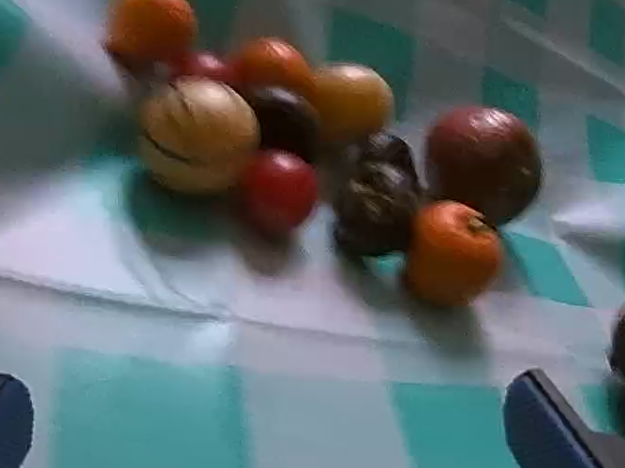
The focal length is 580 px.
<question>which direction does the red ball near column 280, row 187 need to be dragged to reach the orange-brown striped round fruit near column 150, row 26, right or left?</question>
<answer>Left</answer>
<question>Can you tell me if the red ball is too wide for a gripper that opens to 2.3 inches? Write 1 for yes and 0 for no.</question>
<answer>0</answer>
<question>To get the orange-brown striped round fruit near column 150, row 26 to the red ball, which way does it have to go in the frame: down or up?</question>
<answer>Down</answer>
